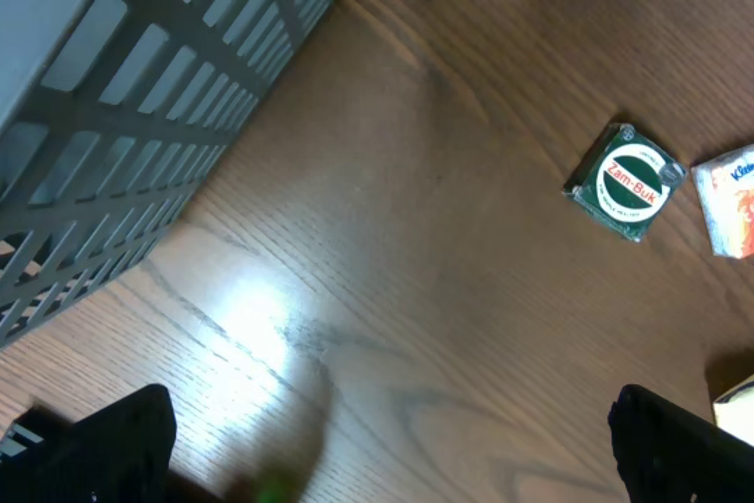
Vertical misalignment, gripper frame, to the grey basket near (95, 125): how much and which way?
=> Offset is 0.047 metres up.
Give the along-axis distance from the fingertip plane to the grey basket.
=> 0.069 metres or so.
Does the orange tissue pack lie closer than 0.26 metres to the tips of the claw?
=> no
To get my fingers lined up with the grey basket, which way and how far do I move sideways?
=> Close to 0.088 metres left.
